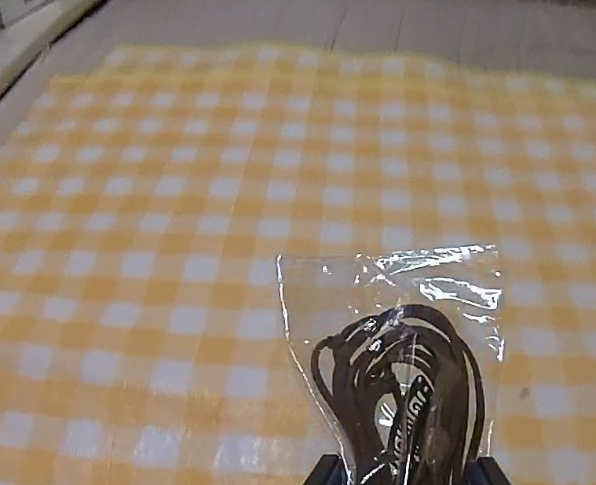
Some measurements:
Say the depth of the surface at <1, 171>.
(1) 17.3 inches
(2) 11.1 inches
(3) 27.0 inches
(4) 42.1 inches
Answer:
(1) 17.3 inches
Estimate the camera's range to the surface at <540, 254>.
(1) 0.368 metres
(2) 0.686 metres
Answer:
(1) 0.368 metres
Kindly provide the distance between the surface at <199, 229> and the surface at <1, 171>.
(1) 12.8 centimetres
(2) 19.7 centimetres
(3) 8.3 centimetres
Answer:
(2) 19.7 centimetres
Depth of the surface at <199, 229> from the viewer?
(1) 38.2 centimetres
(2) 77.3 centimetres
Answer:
(1) 38.2 centimetres
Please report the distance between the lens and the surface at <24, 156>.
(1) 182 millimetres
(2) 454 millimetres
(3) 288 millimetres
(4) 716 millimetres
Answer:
(2) 454 millimetres
